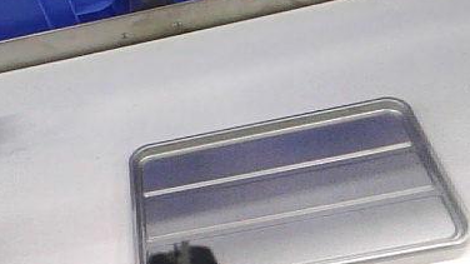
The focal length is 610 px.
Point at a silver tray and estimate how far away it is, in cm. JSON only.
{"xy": [333, 193], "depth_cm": 46.0}
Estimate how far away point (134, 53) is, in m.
0.625
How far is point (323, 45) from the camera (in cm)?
57.9
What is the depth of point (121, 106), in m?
0.573
